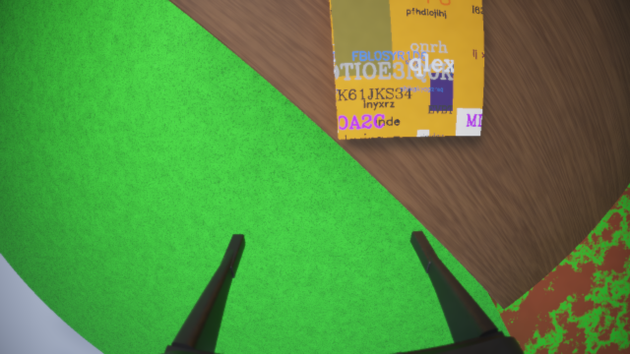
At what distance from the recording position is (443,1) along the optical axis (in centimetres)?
18.1

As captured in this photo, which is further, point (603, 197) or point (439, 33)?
point (603, 197)

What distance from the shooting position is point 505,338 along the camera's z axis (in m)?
0.07

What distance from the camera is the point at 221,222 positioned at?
140.6 centimetres

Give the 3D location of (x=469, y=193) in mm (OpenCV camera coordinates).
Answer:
(166, 17, 268)

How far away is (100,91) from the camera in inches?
44.74

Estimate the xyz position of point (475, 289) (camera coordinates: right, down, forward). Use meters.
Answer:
(1.079, 0.755, 1.544)

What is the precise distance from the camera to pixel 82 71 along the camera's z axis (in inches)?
42.79

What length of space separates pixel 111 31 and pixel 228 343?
7.521 feet

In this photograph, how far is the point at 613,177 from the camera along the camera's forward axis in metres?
0.24

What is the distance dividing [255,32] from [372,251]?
1368 mm

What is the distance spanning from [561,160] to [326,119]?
0.29m

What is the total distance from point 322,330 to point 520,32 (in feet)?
6.47

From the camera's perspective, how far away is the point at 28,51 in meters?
1.01

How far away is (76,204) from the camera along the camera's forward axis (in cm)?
144.7

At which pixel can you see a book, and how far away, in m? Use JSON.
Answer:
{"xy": [408, 67], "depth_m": 0.207}

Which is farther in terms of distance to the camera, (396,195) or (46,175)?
(46,175)

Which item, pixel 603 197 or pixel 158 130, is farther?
pixel 158 130
